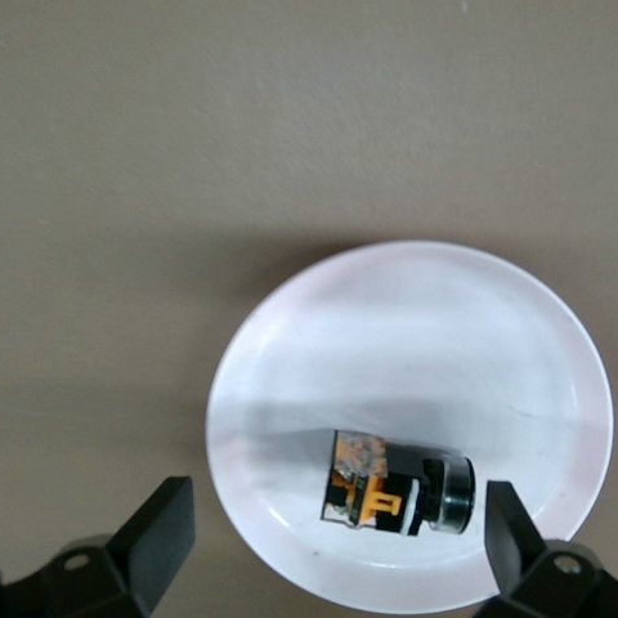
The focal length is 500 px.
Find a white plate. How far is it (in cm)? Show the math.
Location: (417, 341)
Edges: (249, 544), (565, 306)
Size in pixels = sqrt((565 - 249)^2 + (544 - 306)^2) = 396 px
True size: about 18.3 cm
Depth = focal length * true size / size in pixels = 500 * 18.3 / 396 = 23.1 cm
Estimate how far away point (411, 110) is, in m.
0.214
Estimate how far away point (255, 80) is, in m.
0.210
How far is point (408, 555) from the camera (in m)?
0.257
